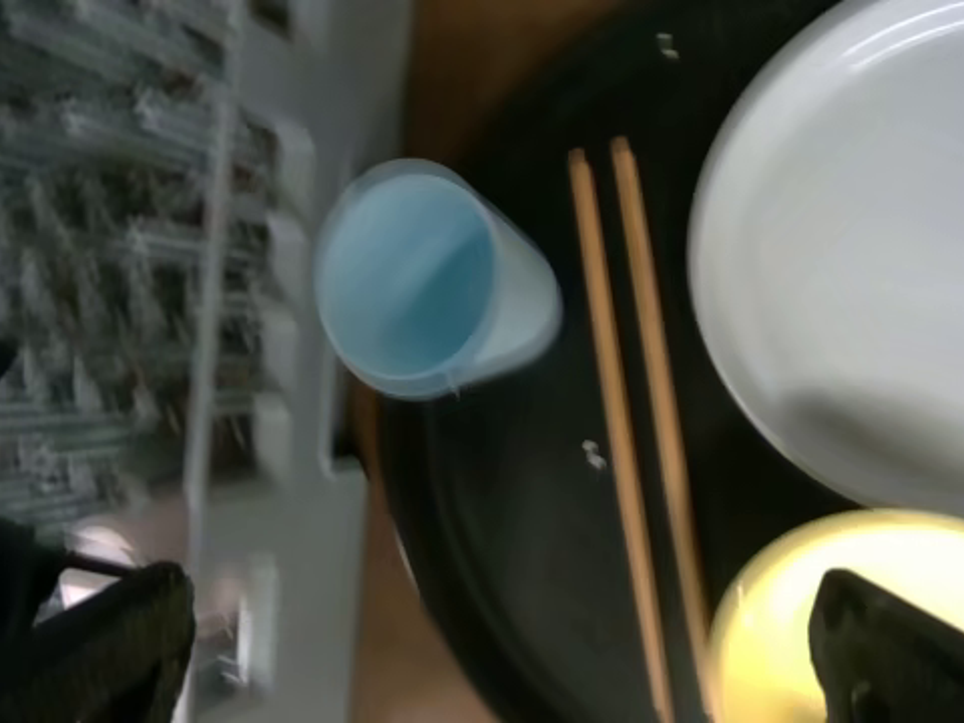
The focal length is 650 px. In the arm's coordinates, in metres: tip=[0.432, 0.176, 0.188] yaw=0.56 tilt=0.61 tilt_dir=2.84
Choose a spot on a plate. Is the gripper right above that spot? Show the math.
Plate: at (916, 264)
Spot straight below the gripper: (695, 456)
Offset right in the image ≈ 0.078 m
Offset up in the image ≈ 0.074 m
Image right, in the arm's axes = (cos(yaw), sin(yaw)) = (cos(0.56), sin(0.56)) = (0.847, 0.531)
Image up, in the arm's axes = (-sin(yaw), cos(yaw)) = (-0.531, 0.847)
Move = offset right × image right + offset up × image up = 0.078 × (0.847, 0.531) + 0.074 × (-0.531, 0.847) = (0.027, 0.104) m
Goal = tip + move = (0.432, 0.176) + (0.027, 0.104) = (0.459, 0.280) m
Distance to move = √(0.027² + 0.104²) = 0.107 m
Lined up (within 0.02 m)? 0.107 ≥ 0.02, so no
